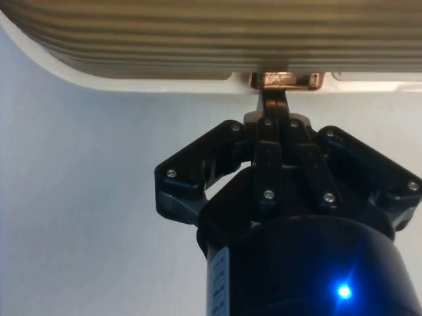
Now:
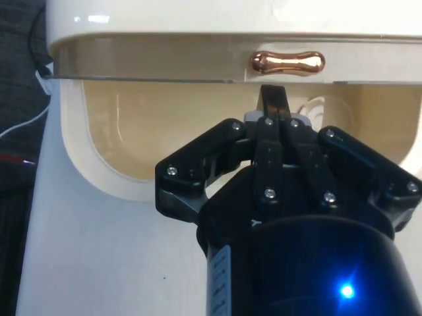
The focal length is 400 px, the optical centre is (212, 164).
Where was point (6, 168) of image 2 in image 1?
out of view
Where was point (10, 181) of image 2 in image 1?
out of view
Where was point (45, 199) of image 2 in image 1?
[6, 85]
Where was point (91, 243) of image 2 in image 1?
[72, 140]
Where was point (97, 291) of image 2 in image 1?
[85, 193]
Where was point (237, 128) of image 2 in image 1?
moved
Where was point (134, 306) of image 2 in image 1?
[129, 209]
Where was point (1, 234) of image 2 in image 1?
out of view
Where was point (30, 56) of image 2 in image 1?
out of view
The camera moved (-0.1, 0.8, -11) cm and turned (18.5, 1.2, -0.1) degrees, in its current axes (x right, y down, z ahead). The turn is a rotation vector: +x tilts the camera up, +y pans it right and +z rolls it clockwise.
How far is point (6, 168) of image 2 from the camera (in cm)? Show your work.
Match in image 1: out of view, so can't triangulate
Estimated depth: about 130.7 cm
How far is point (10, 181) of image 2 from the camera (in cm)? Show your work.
Match in image 1: out of view, so can't triangulate
Estimated depth: about 130.9 cm
